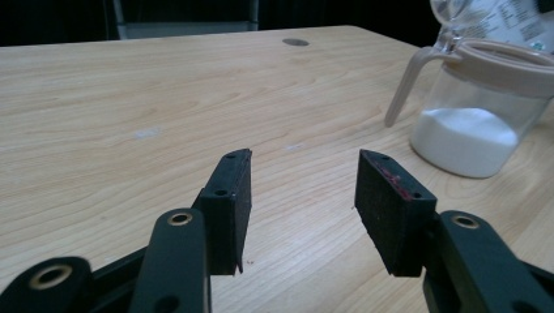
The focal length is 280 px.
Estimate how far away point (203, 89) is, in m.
0.322
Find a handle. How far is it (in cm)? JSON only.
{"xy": [427, 54], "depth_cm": 20.9}
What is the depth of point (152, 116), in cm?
26.3
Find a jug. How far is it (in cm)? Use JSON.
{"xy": [489, 97], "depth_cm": 20.0}
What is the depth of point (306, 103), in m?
0.318
